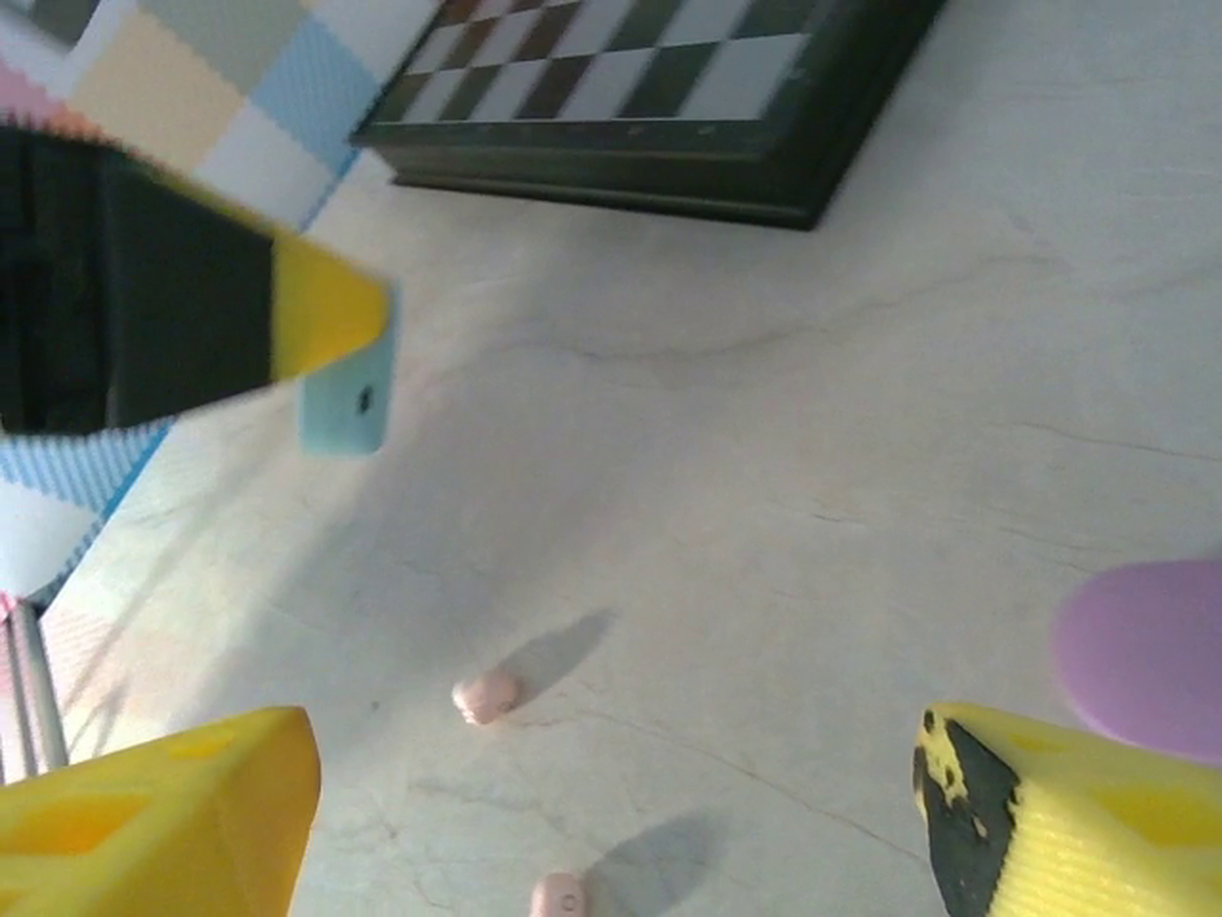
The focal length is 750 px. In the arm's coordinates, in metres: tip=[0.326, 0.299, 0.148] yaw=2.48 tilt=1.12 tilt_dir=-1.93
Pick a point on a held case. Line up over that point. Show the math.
Held case: at (346, 396)
Where the gripper would land: (897, 846)
Error right in the image ≈ -0.098 m
Error up in the image ≈ 0.108 m
Image right, in the arm's axes = (cos(yaw), sin(yaw)) = (cos(2.48), sin(2.48)) = (-0.789, 0.614)
Image up, in the arm's axes = (-sin(yaw), cos(yaw)) = (-0.614, -0.789)
Move = error right · image right + error up · image up = -0.098 · (-0.789, 0.614) + 0.108 · (-0.614, -0.789) = (0.011, -0.145) m
Target = tip + move = (0.326, 0.299) + (0.011, -0.145) = (0.337, 0.154) m
Length of the move = √(0.011² + (-0.145)²) = 0.145 m
Lined up before moving (within 0.02 m)? 0.145 ≥ 0.02, so no
